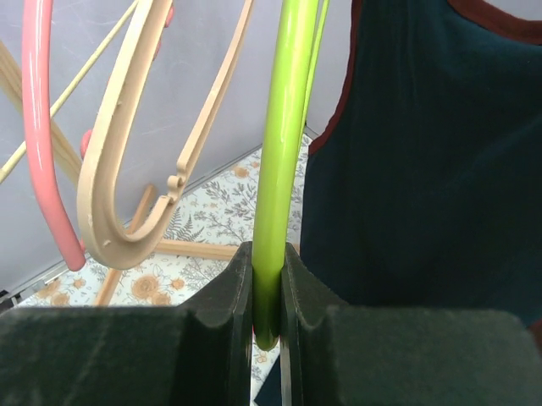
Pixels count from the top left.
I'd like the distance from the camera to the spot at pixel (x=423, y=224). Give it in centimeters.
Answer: Approx. 32.0 centimeters.
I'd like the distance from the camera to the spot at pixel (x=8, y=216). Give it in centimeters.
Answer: Approx. 52.1 centimeters.
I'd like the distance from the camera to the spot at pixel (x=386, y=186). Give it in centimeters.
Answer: Approx. 34.7 centimeters.
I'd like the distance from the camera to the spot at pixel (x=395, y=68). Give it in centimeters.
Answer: Approx. 28.6 centimeters.
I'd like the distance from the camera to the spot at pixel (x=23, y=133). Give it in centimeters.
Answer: Approx. 47.6 centimeters.
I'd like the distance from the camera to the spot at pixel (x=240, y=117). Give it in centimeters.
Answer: Approx. 72.1 centimeters.
